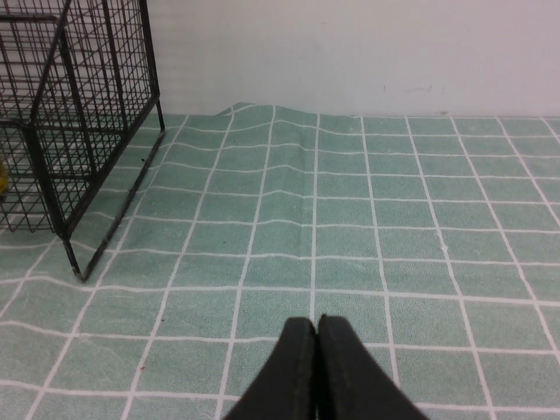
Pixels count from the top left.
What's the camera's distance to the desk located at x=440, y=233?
The camera is 39.0 cm from the desk located at x=440, y=233.
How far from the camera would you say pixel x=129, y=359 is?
Maybe 30.3 cm.
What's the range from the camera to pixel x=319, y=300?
33.7 cm from the camera.
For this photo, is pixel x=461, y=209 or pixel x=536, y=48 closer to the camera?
Pixel x=461, y=209 is closer.
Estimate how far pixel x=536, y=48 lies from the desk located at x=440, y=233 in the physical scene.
I get 25.2 cm.
